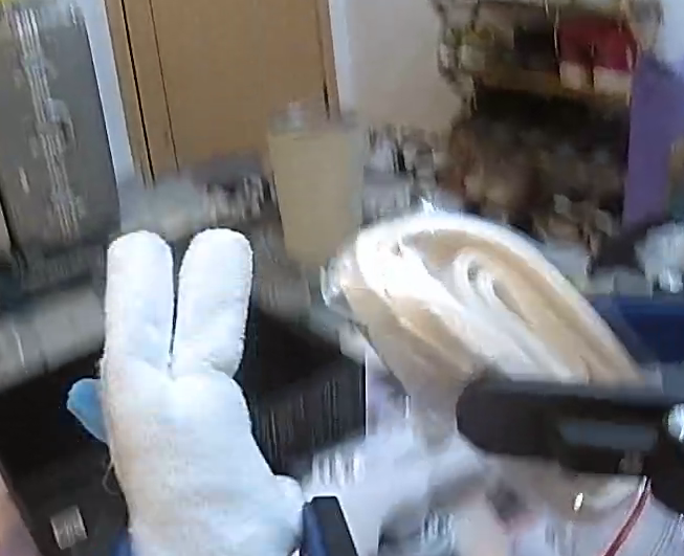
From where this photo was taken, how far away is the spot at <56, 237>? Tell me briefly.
Approximately 173.4 centimeters.
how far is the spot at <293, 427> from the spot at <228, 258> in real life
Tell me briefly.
16.1 centimeters
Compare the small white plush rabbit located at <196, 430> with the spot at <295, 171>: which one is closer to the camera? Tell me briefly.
That would be the small white plush rabbit located at <196, 430>.
